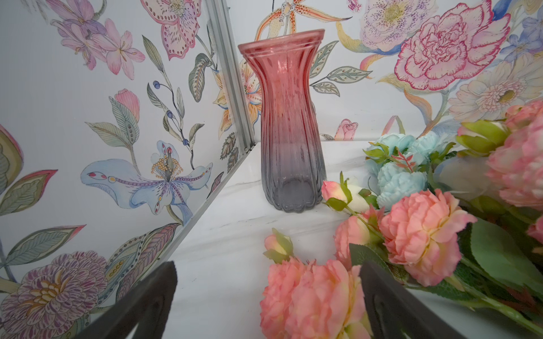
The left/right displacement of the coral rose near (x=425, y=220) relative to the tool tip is 12 cm to the right.
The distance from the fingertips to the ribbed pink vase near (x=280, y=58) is 19 cm.
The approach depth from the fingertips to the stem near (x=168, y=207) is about 22 cm.
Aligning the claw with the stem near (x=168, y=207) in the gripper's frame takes 18 cm to the left and 13 cm down.
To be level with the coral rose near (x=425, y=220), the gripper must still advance 5 cm.
